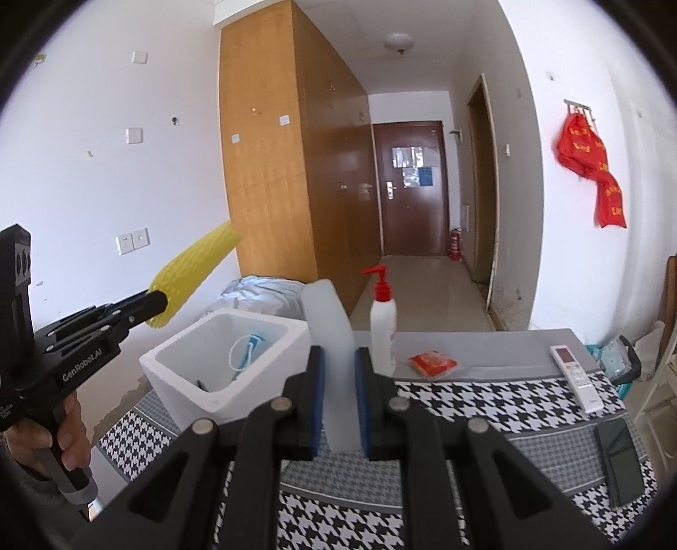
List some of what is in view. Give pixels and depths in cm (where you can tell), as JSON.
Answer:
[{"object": "checked cloth", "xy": [487, 406], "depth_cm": 32.8}, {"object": "remote control", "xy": [576, 377]}, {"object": "red packet", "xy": [432, 363], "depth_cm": 42.2}, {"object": "dark phone", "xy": [620, 457]}, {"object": "sleeve", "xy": [193, 265], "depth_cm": 18.7}, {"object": "box", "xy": [220, 372], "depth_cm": 35.7}]

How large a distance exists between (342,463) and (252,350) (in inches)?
7.70

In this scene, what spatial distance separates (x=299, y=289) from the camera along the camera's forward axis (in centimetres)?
147.7

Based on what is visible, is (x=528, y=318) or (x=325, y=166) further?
(x=325, y=166)

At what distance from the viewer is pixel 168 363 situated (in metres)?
0.283

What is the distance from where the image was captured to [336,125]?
5.960ft

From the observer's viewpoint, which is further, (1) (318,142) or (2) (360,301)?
(2) (360,301)

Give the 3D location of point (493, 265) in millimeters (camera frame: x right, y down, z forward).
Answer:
(1284, -184, 1874)

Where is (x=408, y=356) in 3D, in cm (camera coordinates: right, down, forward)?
(13.7, 13.5, 48.5)

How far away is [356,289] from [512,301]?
1.424m

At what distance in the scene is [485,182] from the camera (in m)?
2.180

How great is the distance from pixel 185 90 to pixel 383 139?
2.958 meters

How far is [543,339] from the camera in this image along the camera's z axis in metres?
0.442

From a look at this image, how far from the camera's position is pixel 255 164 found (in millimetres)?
1396

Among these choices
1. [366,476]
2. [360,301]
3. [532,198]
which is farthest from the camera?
[360,301]

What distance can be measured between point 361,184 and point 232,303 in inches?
75.89

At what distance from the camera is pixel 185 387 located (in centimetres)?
21.1

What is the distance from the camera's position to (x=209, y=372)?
33.9 centimetres
